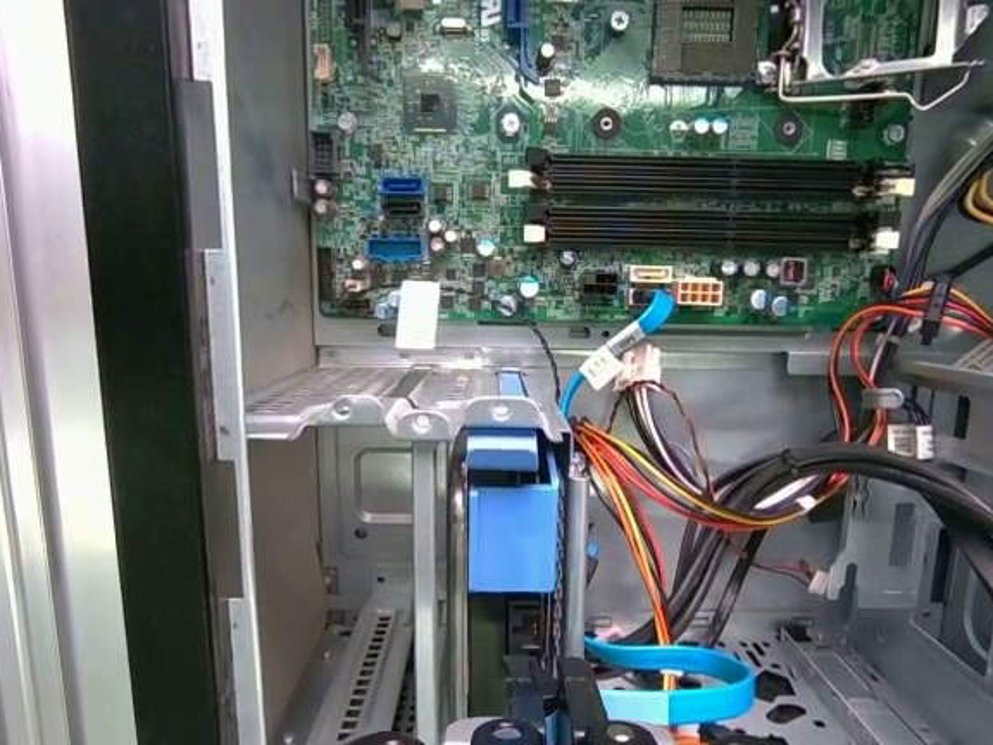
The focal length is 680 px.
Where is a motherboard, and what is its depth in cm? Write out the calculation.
Pixel: (554, 159)
Opposite edges: (311, 163), (904, 163)
Size in the image = 904 - 311 = 593 px
Physical size ≈ 23.9 cm
Distance = focal length × physical size / size in the image = 680 × 23.9 / 593 = 27.4 cm
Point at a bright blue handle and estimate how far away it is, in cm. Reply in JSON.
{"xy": [699, 706], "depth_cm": 16.4}
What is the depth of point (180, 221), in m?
0.132
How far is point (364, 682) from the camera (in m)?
0.257
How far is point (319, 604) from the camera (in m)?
0.300
